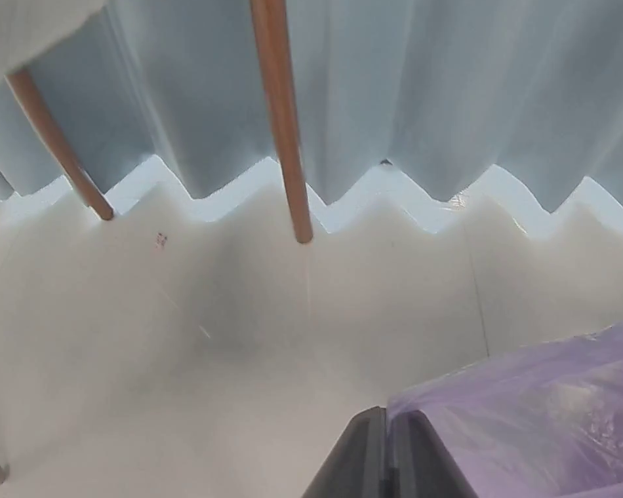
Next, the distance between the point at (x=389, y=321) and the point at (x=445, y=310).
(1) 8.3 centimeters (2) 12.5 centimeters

(1)

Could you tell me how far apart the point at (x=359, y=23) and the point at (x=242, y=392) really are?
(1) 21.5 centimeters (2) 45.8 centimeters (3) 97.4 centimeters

(2)

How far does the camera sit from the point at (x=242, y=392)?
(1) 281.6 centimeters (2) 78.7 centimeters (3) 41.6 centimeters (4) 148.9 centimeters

(3)

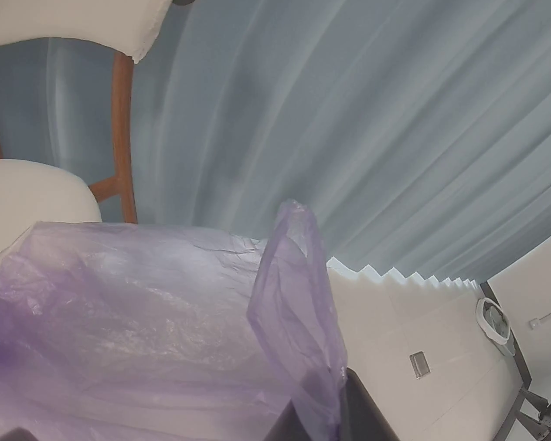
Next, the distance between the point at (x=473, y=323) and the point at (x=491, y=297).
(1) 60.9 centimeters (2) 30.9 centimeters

(1)

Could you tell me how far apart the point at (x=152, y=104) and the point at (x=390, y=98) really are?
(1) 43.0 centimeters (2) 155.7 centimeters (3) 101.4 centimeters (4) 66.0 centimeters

(1)

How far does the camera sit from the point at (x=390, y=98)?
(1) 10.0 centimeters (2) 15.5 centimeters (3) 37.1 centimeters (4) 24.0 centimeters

(3)

